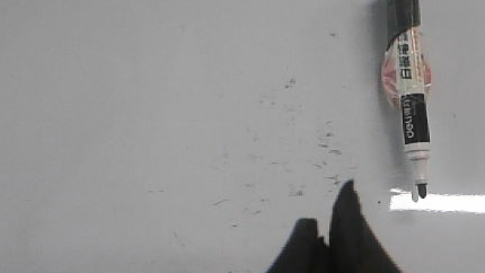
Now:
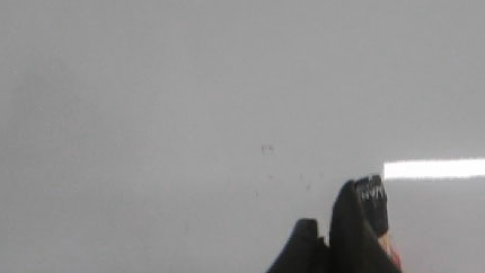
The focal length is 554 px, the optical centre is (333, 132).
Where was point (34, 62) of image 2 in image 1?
out of view
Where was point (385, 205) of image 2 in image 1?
[420, 14]
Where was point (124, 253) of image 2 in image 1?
[115, 53]
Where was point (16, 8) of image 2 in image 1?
out of view
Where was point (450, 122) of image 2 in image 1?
out of view
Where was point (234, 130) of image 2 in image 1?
out of view
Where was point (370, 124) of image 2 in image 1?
out of view
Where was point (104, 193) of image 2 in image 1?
out of view
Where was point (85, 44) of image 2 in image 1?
out of view
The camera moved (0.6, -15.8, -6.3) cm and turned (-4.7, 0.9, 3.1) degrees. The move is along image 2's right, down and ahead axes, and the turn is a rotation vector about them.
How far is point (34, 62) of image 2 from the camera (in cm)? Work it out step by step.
Same point in image 1: out of view, so can't triangulate
Depth ≈ 41.8 cm
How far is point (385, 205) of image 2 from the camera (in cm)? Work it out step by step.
Same point in image 1: (420, 14)
Lens distortion: small
Corrected for the turn = (420, 14) rotated by (4.7, -0.9, -3.1) degrees = (405, -39)
Shift in y = -39 − 205 = -244 px
Pixels from centre = -39 − 132 = -171 px
Depth = (focal length × move down − pixels from centre × move ahead) ÷ shift = (554 × (-15.8) − (-171) × (-6.3)) ÷ (-244) = (-8753.2 − 1077.3) ÷ (-244) = -9830.5 ÷ (-244) = 40.3 cm
